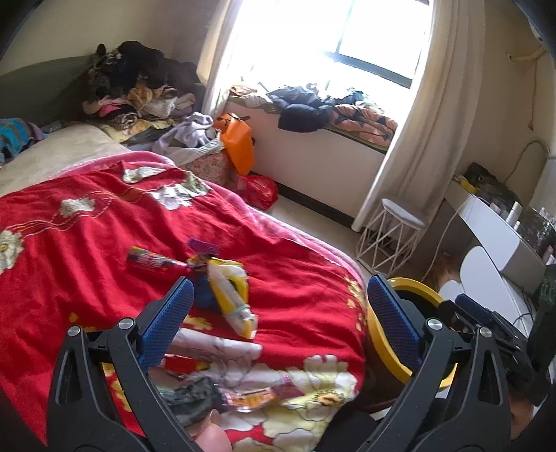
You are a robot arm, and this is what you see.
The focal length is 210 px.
> I'm checking: the dark tube-shaped packet seen at x=153, y=261 further than 40 centimetres from the camera?
no
> Tell me how far it is between the glossy yellow-and-white wrapper seen at x=231, y=295 and the plush red blanket seen at x=104, y=222.
The glossy yellow-and-white wrapper seen at x=231, y=295 and the plush red blanket seen at x=104, y=222 sit about 29.0 centimetres from each other.
> When you look at this picture and think about how far things are from the camera, which would you say is nearer, the glossy yellow-and-white wrapper seen at x=231, y=295 or the point at x=238, y=91?
Between the glossy yellow-and-white wrapper seen at x=231, y=295 and the point at x=238, y=91, the one more in the foreground is the glossy yellow-and-white wrapper seen at x=231, y=295.
> Could you work out the distance between the point at x=276, y=381 and the dark tube-shaped packet seen at x=153, y=261?
The point at x=276, y=381 and the dark tube-shaped packet seen at x=153, y=261 sit about 22.2 centimetres from each other.
> need distance the point at x=238, y=91 to the point at x=220, y=376
The actual distance between the point at x=238, y=91 and the point at x=220, y=376 is close to 198.3 centimetres.
